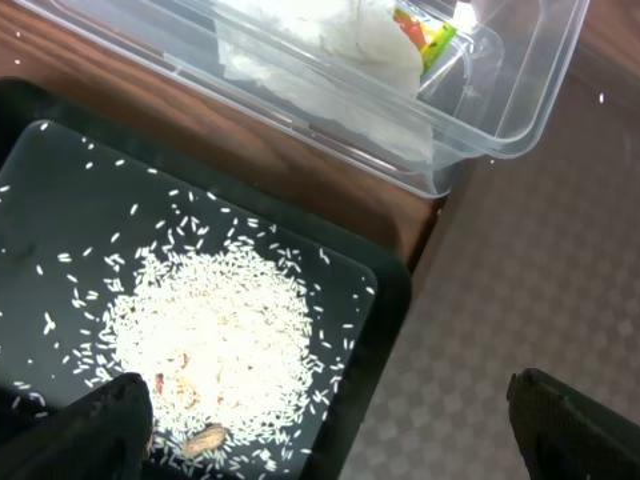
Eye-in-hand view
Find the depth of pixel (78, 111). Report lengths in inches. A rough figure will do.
about 10 in
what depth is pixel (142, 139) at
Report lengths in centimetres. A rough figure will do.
about 26 cm
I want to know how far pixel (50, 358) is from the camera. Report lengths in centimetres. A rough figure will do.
about 26 cm
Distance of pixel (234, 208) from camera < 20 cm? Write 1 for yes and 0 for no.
0
